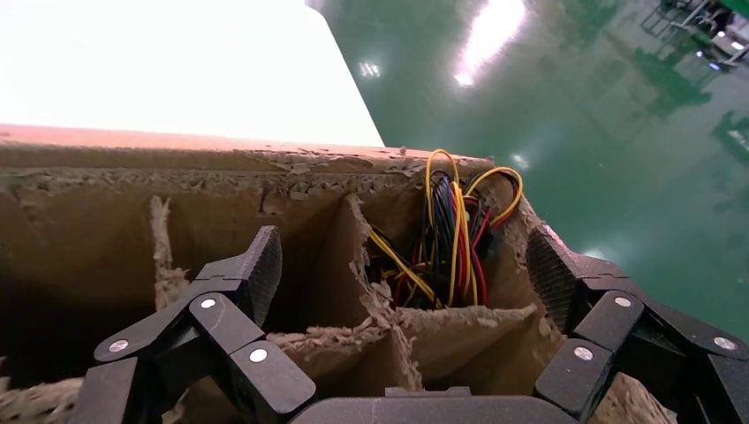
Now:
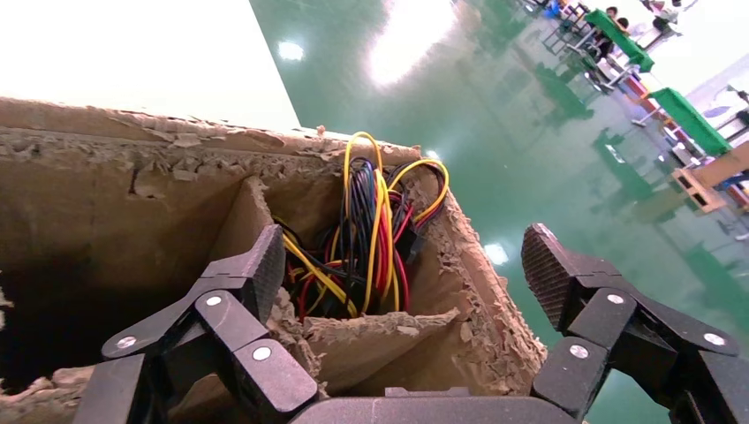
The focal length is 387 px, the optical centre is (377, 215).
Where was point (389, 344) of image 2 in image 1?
[472, 334]
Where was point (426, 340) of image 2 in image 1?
[508, 334]
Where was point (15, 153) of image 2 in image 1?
[191, 187]
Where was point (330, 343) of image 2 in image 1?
[419, 330]
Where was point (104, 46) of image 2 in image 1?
[221, 92]
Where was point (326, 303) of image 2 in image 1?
[418, 297]
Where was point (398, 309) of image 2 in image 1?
[477, 303]
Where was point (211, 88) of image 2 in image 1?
[305, 117]
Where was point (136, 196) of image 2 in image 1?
[264, 214]
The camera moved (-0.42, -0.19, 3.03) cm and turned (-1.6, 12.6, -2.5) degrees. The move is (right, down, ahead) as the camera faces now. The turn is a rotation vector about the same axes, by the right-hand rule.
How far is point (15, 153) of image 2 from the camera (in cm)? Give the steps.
Match in image 1: (191, 187)
Lens distortion: small
With the camera's turn undone = (191, 187) rotated by (1.6, -12.6, 2.5) degrees = (73, 160)
Shift in x = 73 - 15 = 58 px
Pixels from centre = 73 - 377 = -304 px
Depth = (focal length × move right - pixels from centre × move ahead) / shift = (387 × (-0.42) - (-304) × 3.03) / 58 = (-162.54 - (-921.12)) / 58 = 758.58 / 58 = 13.1 cm
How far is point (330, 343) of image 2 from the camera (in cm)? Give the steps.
Match in image 1: (419, 330)
Lens distortion: small
With the camera's turn undone = (419, 330) rotated by (1.6, -12.6, 2.5) degrees = (329, 318)
Shift in y = 318 - 343 = -25 px
Pixels from centre = 318 - 215 = 103 px
Depth = (focal length × move down - pixels from centre × move ahead) / shift = (387 × (-0.19) - 103 × 3.03) / (-25) = (-73.53 - 312.09) / (-25) = -385.62 / (-25) = 15.4 cm
